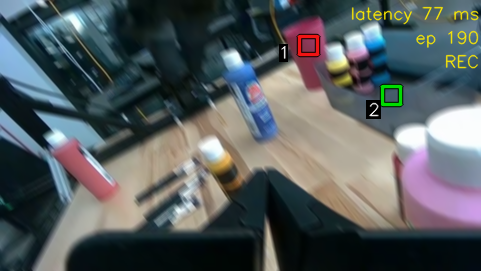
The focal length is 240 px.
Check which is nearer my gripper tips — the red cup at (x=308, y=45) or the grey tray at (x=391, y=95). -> The grey tray.
